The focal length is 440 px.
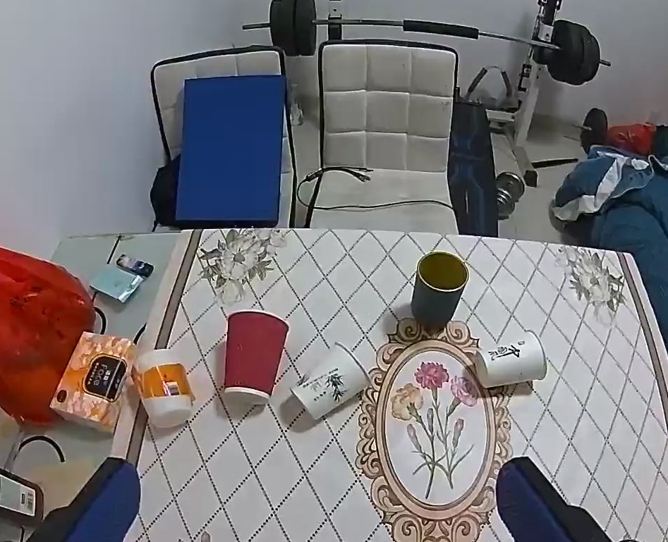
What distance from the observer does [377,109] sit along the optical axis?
123.5 centimetres

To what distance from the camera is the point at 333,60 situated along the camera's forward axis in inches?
44.77

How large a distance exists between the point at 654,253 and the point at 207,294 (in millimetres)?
1494

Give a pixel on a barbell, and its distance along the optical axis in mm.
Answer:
(426, 30), 1699 mm

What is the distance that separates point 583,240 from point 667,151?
0.925m

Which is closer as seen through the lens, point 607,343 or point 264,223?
point 607,343

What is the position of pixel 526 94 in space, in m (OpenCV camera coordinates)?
(0.982, -0.935, 1.959)

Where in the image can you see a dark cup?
(439, 286)

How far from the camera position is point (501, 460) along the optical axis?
50.6cm

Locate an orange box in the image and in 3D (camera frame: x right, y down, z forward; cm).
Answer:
[94,381], at (-34.0, 14.7, 53.4)

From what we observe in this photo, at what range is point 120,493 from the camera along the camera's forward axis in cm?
9.0

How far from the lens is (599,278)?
0.702 meters

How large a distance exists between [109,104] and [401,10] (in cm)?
156.7

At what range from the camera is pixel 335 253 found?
0.738m

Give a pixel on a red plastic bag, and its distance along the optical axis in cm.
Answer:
(4, 318), 48.4 cm

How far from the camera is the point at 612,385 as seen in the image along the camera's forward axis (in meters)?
0.568

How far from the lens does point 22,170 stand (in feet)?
2.145

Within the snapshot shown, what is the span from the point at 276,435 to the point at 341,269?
0.293 m

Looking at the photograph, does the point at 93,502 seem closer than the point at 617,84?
Yes

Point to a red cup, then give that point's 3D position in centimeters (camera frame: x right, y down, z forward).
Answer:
(252, 361), at (-10.4, 11.5, 54.3)

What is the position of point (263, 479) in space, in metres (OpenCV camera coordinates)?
(-0.089, 0.262, 0.500)

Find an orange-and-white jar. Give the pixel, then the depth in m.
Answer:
(166,393), 0.514 m
